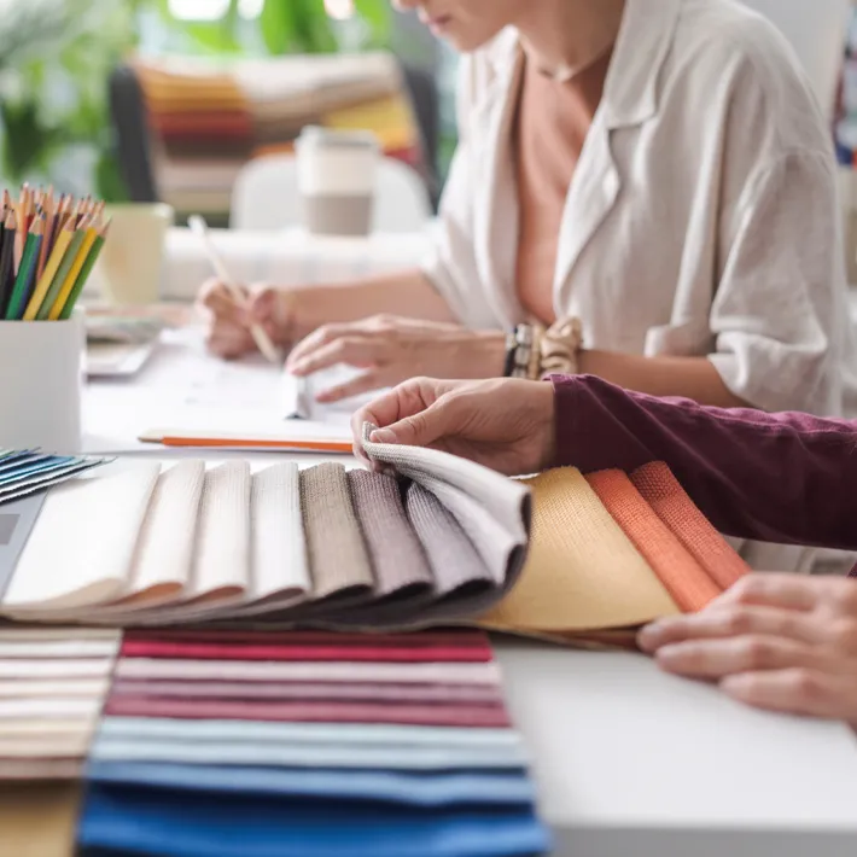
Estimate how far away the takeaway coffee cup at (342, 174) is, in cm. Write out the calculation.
Edges: (335, 129), (335, 235)
True span ≈ 16.6 cm
Span in the image = 235 − 129 = 106 px
Focal length ≈ 1130 px
Distance = focal length × true span / span in the image = 1130 × 16.6 / 106 = 177.0 cm
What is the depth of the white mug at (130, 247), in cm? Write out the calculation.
Edges: (140, 203), (125, 305)
True span ≈ 13.6 cm
Span in the image = √((140 − 125)² + (305 − 203)²) = 103 px
Distance = focal length × true span / span in the image = 1130 × 13.6 / 103 = 149.2 cm
